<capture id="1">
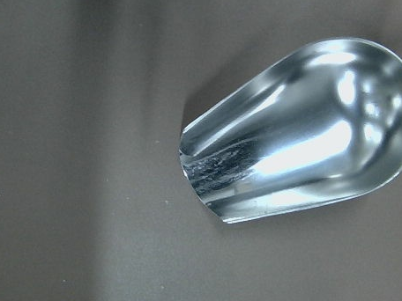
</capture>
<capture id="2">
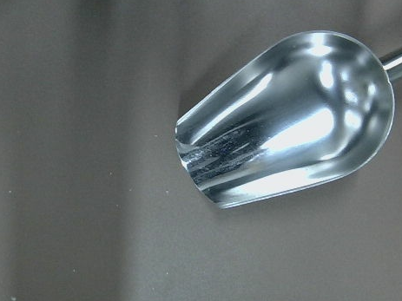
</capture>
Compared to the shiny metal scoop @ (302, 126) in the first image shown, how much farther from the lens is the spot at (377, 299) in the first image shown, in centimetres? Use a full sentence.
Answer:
The distance from the camera to the spot at (377, 299) in the first image shown minus the distance to the shiny metal scoop @ (302, 126) in the first image shown comes out to 4.2 centimeters.
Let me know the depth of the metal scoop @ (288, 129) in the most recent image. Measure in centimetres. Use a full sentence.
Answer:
From where the picture was taken, the metal scoop @ (288, 129) in the most recent image is about 27.0 centimeters away.
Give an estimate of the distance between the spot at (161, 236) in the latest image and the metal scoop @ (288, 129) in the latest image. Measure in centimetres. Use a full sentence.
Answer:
The spot at (161, 236) in the latest image and the metal scoop @ (288, 129) in the latest image are 12.2 centimeters apart.
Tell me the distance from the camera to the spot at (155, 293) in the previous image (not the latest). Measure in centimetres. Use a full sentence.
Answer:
The range from the camera to the spot at (155, 293) in the previous image (not the latest) is 28.8 centimeters.
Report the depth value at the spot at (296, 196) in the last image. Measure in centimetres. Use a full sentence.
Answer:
The distance from the camera to the spot at (296, 196) in the last image comes out to 29.7 centimeters.
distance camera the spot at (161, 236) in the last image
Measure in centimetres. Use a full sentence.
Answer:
From where the picture was taken, the spot at (161, 236) in the last image is about 30.1 centimeters away.
